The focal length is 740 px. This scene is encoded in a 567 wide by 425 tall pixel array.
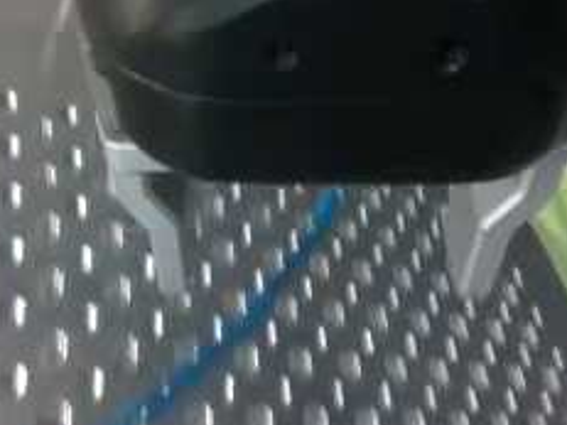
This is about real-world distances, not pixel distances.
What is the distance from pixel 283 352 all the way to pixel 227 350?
0.021 m

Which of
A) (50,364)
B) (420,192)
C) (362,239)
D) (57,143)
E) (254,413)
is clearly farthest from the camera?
(420,192)

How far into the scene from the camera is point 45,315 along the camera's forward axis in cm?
20.3

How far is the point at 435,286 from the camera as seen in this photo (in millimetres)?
300

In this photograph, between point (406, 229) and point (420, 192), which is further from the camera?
point (420, 192)

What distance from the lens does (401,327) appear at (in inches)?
10.81

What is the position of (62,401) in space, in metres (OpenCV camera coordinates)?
(-0.057, 0.049, 0.190)

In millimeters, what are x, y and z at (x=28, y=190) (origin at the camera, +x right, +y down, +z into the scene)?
(-78, -7, 227)

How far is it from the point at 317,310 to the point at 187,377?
0.060 m

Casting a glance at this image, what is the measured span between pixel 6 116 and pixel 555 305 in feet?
0.799

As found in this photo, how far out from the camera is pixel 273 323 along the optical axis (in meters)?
0.244

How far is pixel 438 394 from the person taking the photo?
262 mm

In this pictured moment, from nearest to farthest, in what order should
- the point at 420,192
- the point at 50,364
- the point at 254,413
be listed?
the point at 50,364 → the point at 254,413 → the point at 420,192

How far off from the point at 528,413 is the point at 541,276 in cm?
8.5

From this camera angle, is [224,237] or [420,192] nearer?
[224,237]

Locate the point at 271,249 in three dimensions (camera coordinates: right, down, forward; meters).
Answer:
(-0.004, 0.013, 0.265)

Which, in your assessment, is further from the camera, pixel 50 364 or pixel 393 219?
pixel 393 219

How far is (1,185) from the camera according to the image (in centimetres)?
22.3

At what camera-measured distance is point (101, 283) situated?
0.219 m

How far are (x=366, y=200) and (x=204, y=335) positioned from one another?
113 mm

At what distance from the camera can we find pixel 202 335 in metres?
0.226

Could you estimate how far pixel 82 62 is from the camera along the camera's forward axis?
27.6 centimetres

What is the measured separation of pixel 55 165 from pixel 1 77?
0.040 metres
